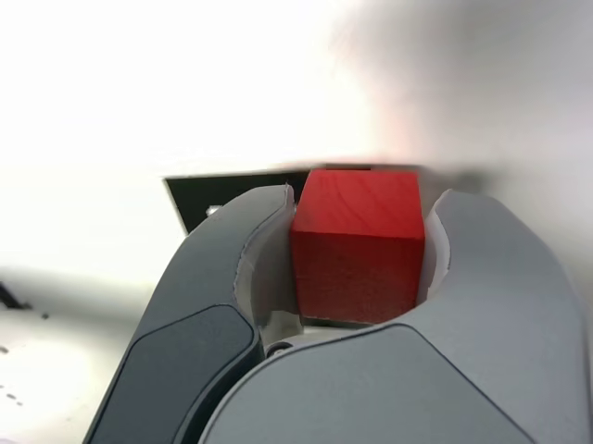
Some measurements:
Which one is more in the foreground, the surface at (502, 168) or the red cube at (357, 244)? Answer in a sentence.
Comparing the surface at (502, 168) with the red cube at (357, 244), the nearer to the camera is the red cube at (357, 244).
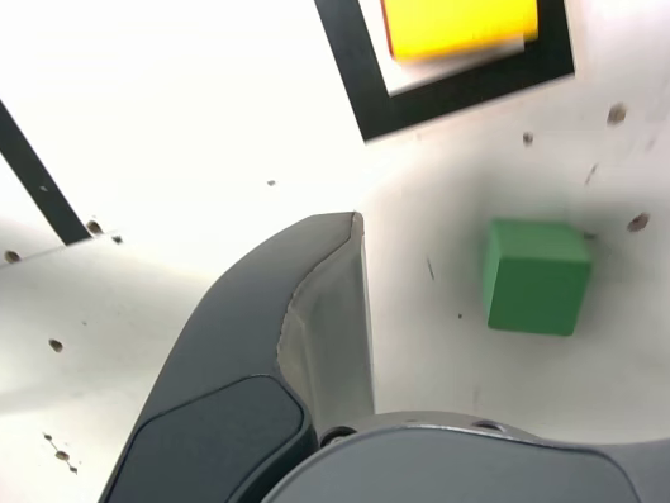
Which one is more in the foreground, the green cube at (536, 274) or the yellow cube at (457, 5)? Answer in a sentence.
Comparing the green cube at (536, 274) with the yellow cube at (457, 5), the nearer to the camera is the yellow cube.
